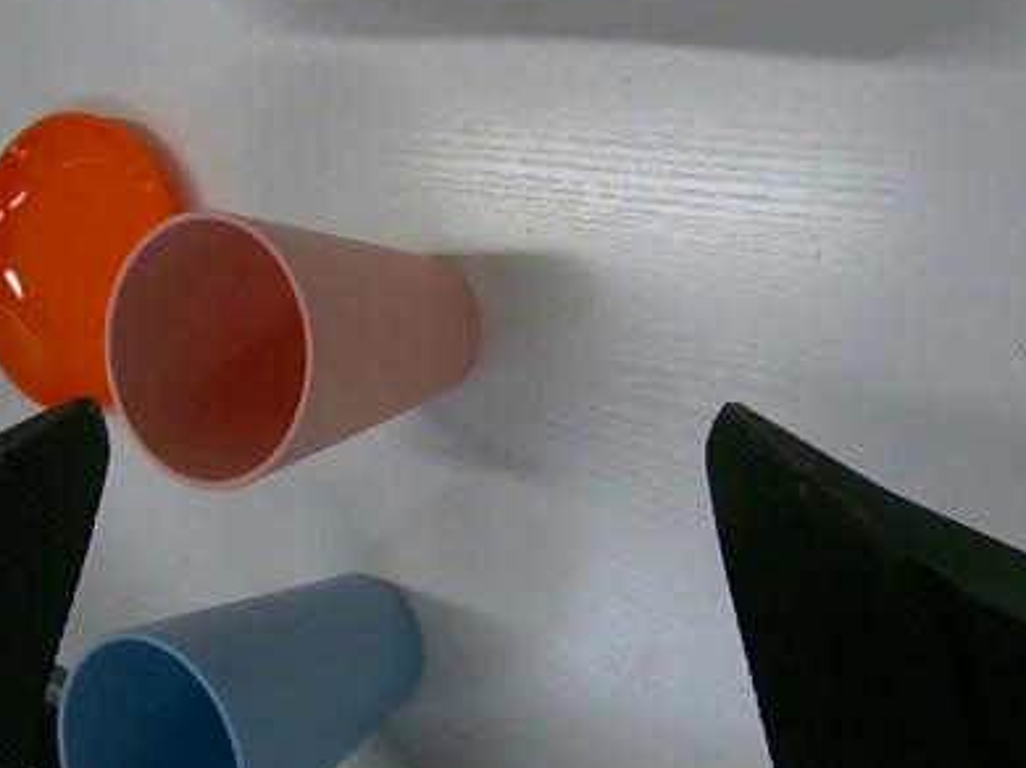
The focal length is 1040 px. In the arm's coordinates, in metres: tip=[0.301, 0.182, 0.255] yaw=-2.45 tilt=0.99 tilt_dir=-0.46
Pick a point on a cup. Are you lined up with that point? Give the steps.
Cup: pixel (195, 724)
Spot straight below the gripper: (800, 345)
Gap right in the picture ≈ -0.209 m
Gap up in the picture ≈ -0.150 m
Picture right, in the arm's axes = (cos(yaw), sin(yaw)) = (cos(-2.45), sin(-2.45)) = (-0.770, -0.638)
Picture up, in the arm's axes = (-sin(yaw), cos(yaw)) = (0.638, -0.770)
Move = gap right × picture right + gap up × picture up = -0.209 × (-0.770, -0.638) + (-0.150) × (0.638, -0.770) = (0.065, 0.249) m
Goal = tip + move = (0.301, 0.182) + (0.065, 0.249) = (0.366, 0.431) m
Distance to move = √(0.065² + 0.249²) = 0.257 m
Lined up (within 0.02 m)? 0.257 ≥ 0.02, so no
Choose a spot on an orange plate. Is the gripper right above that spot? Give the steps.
Orange plate: pixel (72, 193)
Spot straight below the gripper: (800, 345)
Gap right in the picture ≈ -0.354 m
Gap up in the picture ≈ 0.068 m
Picture right, in the arm's axes = (cos(yaw), sin(yaw)) = (cos(-2.45), sin(-2.45)) = (-0.770, -0.638)
Picture up, in the arm's axes = (-sin(yaw), cos(yaw)) = (0.638, -0.770)
Move = gap right × picture right + gap up × picture up = -0.354 × (-0.770, -0.638) + 0.068 × (0.638, -0.770) = (0.316, 0.173) m
Goal = tip + move = (0.301, 0.182) + (0.316, 0.173) = (0.617, 0.355) m
Distance to move = √(0.316² + 0.173²) = 0.360 m
Lined up (within 0.02 m)? 0.360 ≥ 0.02, so no
